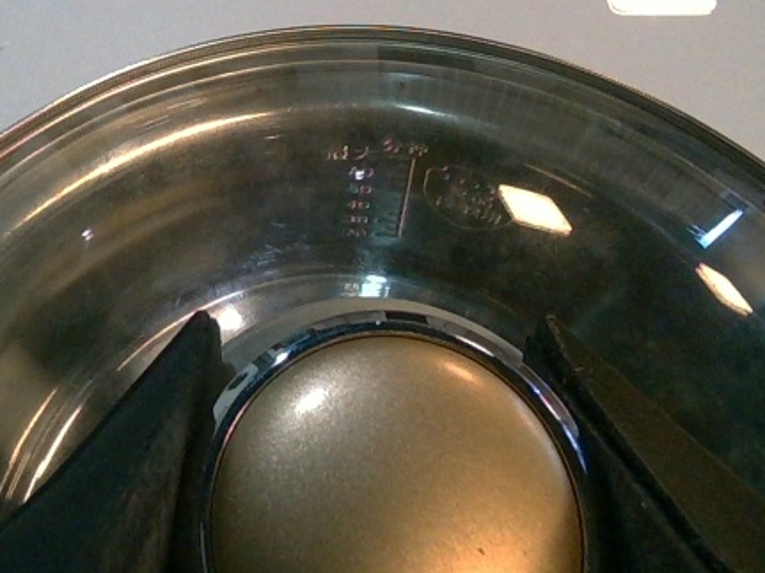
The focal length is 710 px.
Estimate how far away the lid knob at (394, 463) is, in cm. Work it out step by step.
Physical size ≈ 4.2 cm
Edge pixels: (206, 463), (586, 463)
Apparent size = 586 − 206 = 380 px
Depth = focal length × physical size / apparent size = 710 × 4.2 / 380 = 7.8 cm
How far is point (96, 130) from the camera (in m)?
0.17
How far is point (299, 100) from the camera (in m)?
0.19
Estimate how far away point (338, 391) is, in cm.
8.2
